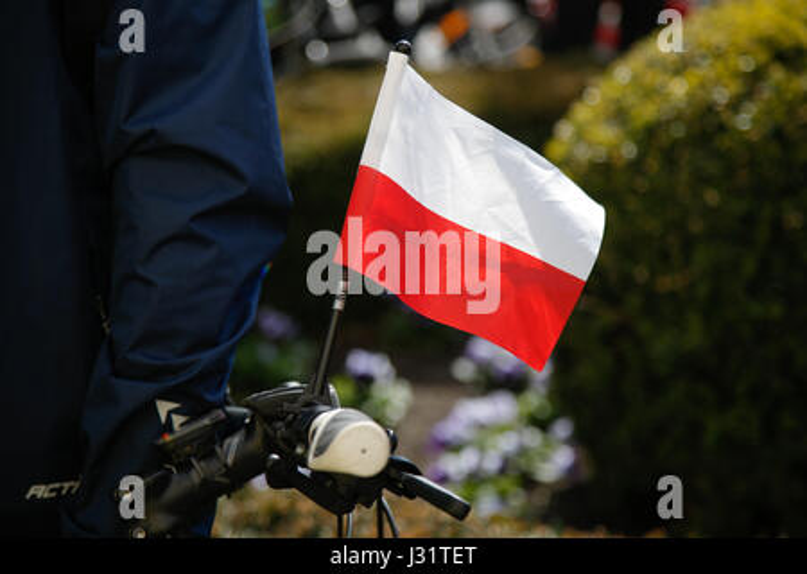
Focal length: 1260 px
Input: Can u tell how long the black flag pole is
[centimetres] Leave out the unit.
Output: 25.5
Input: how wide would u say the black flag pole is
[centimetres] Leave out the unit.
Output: 0.6
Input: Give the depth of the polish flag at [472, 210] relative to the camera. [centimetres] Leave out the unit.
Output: 94.6
